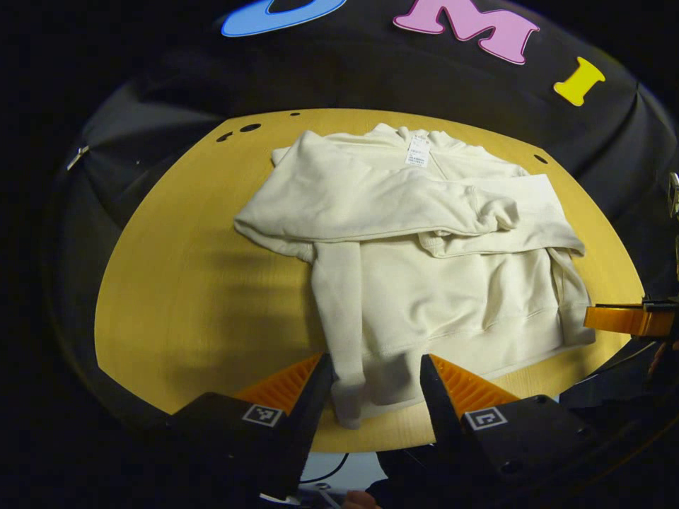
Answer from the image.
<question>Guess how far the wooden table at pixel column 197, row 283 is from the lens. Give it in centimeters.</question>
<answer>21.8 cm</answer>
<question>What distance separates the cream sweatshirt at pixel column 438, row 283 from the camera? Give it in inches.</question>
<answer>7.8 in</answer>
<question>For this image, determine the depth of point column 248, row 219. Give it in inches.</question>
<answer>9.4 in</answer>
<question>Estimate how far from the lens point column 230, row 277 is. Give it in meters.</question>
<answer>0.220 m</answer>
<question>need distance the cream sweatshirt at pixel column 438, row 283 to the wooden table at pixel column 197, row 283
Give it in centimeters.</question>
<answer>25.6 cm</answer>
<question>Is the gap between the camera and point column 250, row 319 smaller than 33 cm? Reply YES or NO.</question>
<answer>YES</answer>
